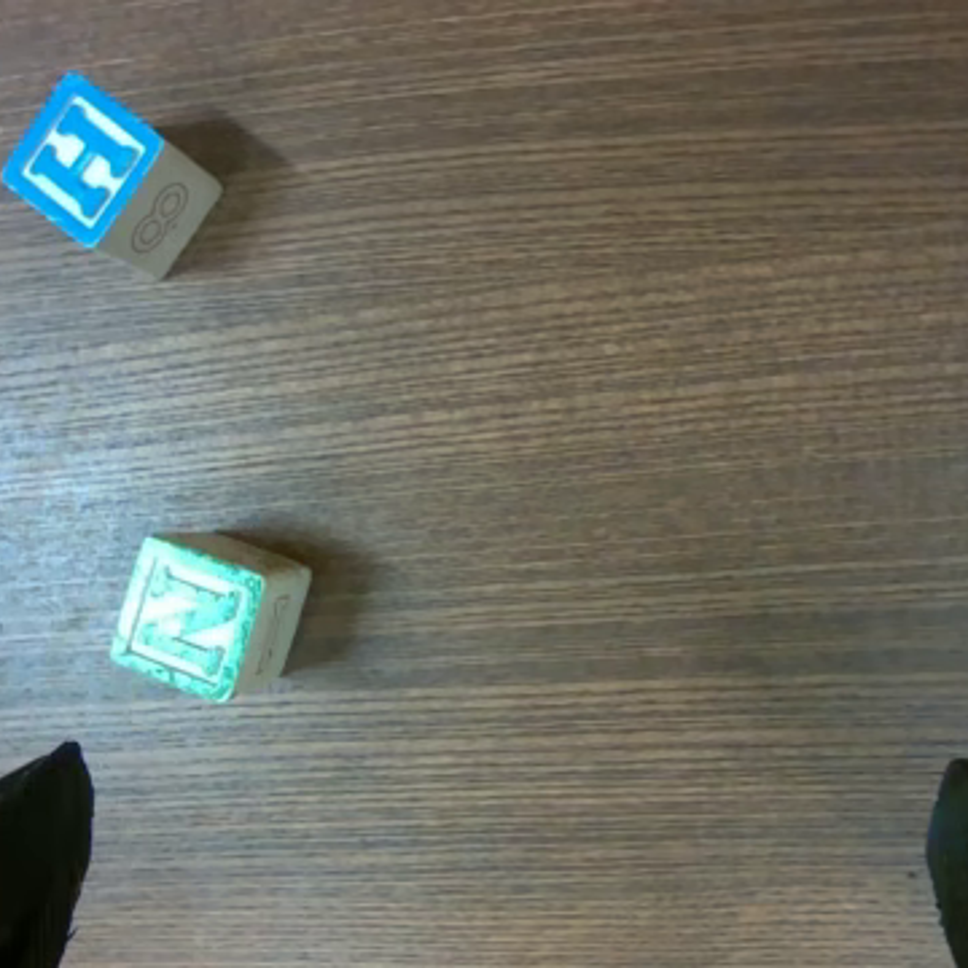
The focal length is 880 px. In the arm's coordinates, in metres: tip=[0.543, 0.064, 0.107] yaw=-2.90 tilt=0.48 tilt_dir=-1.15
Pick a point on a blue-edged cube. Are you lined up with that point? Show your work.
Blue-edged cube: pixel (98, 170)
Going straight down, the gripper lands at: (557, 650)
Error right in the image ≈ -0.100 m
Error up in the image ≈ 0.107 m
Image right, in the arm's axes = (cos(yaw), sin(yaw)) = (cos(-2.90), sin(-2.90)) = (-0.971, -0.239)
Image up, in the arm's axes = (-sin(yaw), cos(yaw)) = (0.239, -0.971)
Move = error right · image right + error up · image up = -0.100 · (-0.971, -0.239) + 0.107 · (0.239, -0.971) = (0.123, -0.080) m
New position = tip + move = (0.543, 0.064) + (0.123, -0.080) = (0.666, -0.016) m
Distance to move = √(0.123² + (-0.080)²) = 0.147 m
Lined up (within 0.02 m)? 0.147 ≥ 0.02, so no
